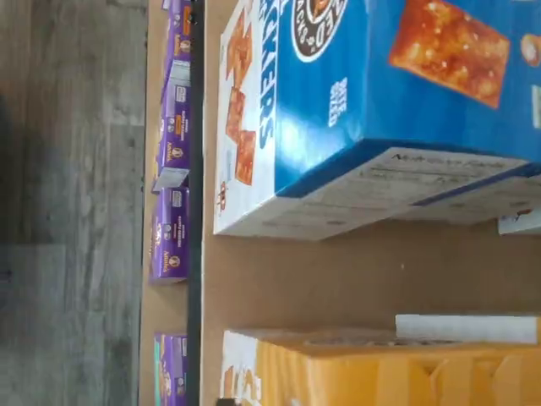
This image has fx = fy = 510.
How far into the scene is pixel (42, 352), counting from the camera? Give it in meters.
Approximately 0.929 meters.

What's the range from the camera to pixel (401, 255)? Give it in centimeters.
That's 37.2 centimeters.

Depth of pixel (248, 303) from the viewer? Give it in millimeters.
That's 332 millimeters.

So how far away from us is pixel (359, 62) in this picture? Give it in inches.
Looks like 5.7 inches.

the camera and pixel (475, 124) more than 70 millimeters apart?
yes

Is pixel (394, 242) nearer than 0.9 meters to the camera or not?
yes

